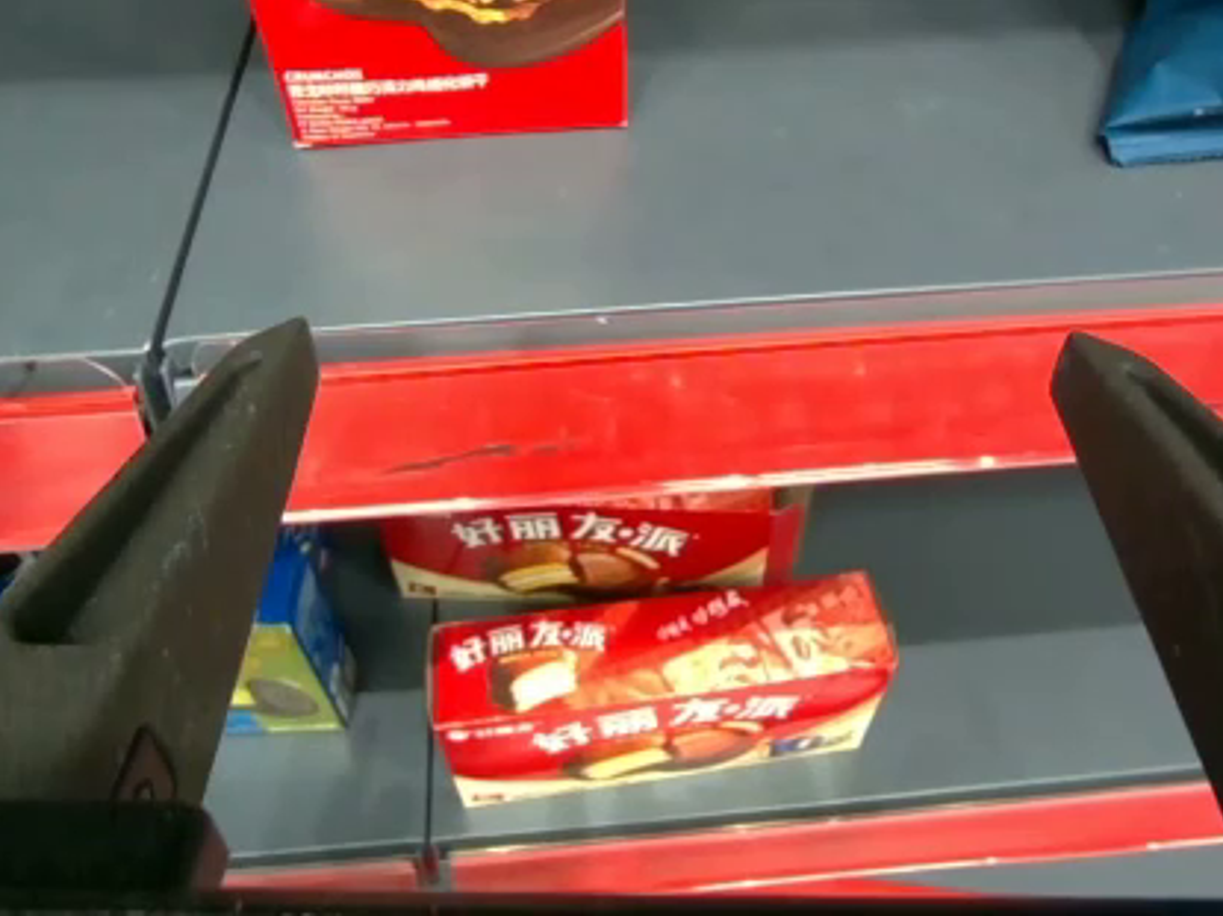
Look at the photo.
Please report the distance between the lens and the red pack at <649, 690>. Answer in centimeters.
48.9
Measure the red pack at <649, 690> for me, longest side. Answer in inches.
9.3
